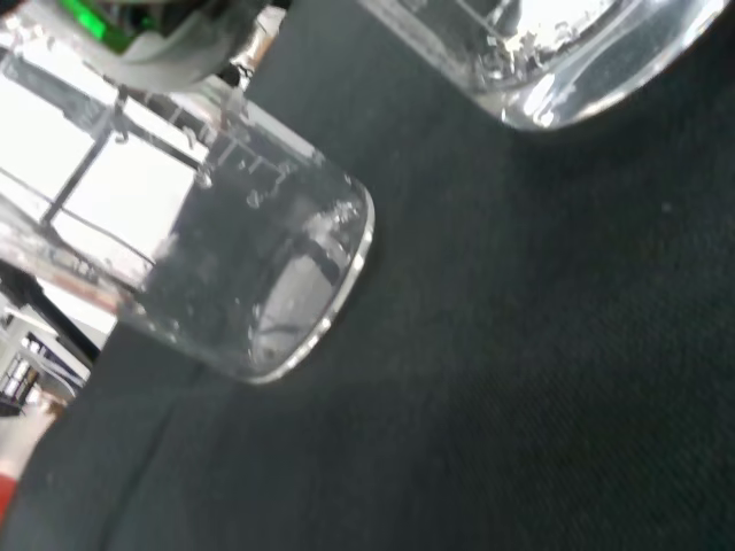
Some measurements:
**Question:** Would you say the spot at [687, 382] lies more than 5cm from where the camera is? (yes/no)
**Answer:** Yes

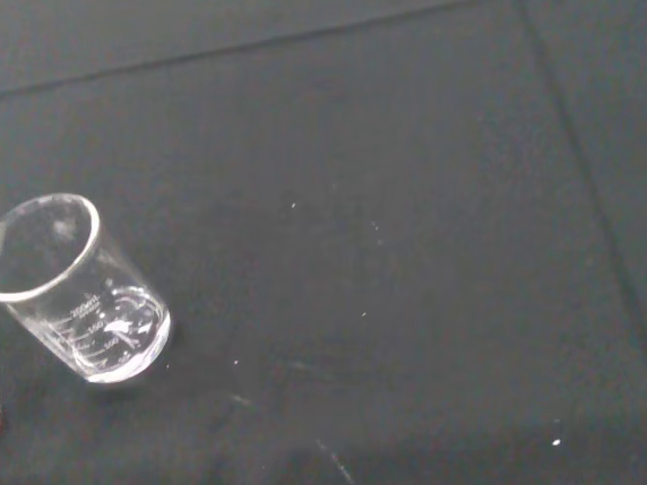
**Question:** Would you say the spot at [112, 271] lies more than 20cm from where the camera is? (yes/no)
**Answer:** Yes

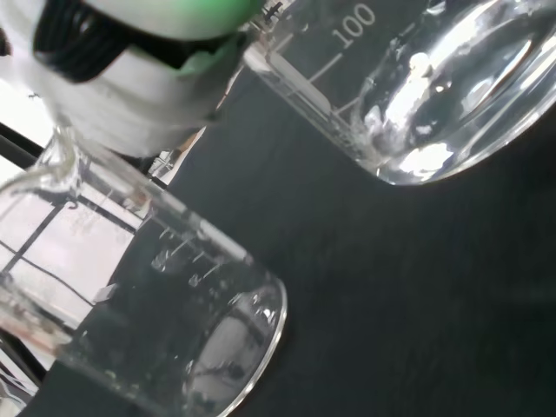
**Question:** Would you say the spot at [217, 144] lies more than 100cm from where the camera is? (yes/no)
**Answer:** No

